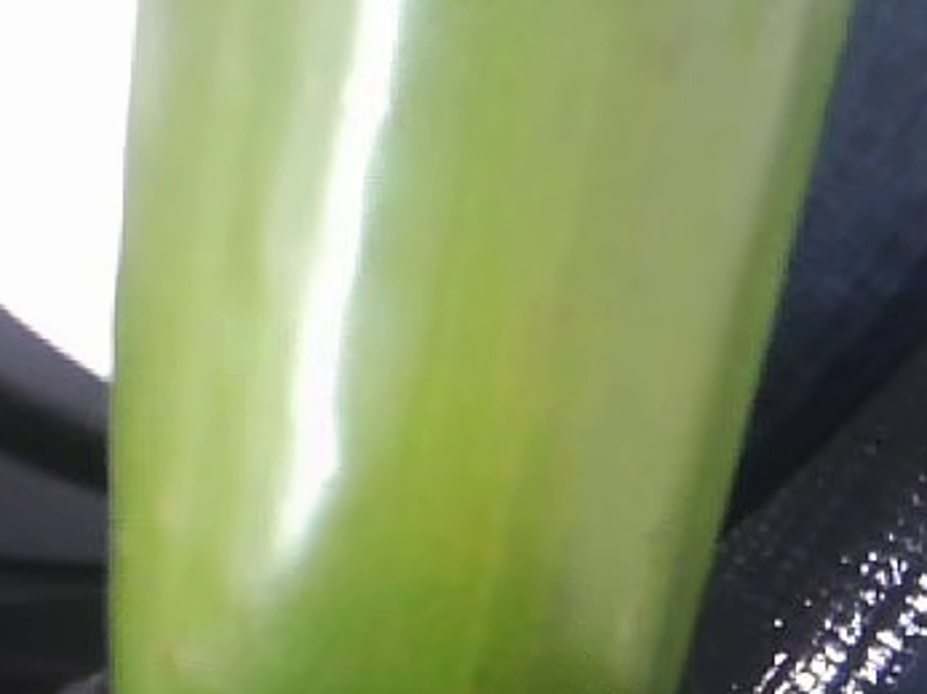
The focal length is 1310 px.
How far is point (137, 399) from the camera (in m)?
0.092
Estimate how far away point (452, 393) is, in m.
0.080
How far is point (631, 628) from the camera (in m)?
0.092
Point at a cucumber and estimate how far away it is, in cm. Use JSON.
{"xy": [471, 145], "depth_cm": 7.5}
